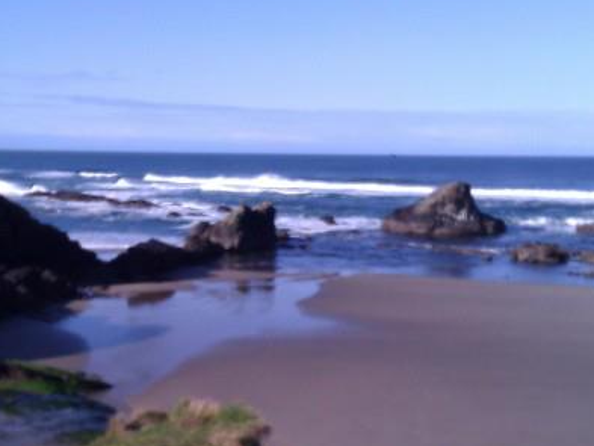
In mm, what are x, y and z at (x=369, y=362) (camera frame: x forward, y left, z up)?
(16665, -1194, -2289)

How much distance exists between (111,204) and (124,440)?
40.1 meters

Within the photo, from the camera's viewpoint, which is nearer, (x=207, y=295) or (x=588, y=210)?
(x=207, y=295)

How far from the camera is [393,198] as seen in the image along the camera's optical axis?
6077cm

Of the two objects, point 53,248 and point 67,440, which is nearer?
point 67,440

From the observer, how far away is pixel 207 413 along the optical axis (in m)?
11.7

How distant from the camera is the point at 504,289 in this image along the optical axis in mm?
25702

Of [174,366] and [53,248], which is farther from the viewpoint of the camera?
[53,248]

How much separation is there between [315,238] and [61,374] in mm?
24629

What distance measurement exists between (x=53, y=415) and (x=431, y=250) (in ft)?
79.2

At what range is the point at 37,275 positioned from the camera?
22622 millimetres

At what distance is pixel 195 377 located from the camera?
1554cm

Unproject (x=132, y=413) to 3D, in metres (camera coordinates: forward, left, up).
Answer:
(13.07, 2.14, -2.48)

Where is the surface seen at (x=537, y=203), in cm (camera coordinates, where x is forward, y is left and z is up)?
(5783, -1352, 108)

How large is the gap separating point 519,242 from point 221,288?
17.2 m

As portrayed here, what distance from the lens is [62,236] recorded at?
26.4 m

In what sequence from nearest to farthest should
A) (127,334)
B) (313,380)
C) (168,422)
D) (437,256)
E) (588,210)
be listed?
(168,422)
(313,380)
(127,334)
(437,256)
(588,210)

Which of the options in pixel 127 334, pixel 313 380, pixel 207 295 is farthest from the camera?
pixel 207 295

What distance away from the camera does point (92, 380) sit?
15.1m

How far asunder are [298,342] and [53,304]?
260 inches

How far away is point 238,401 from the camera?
45.8ft

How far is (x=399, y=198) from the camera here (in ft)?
200

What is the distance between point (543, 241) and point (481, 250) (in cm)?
474
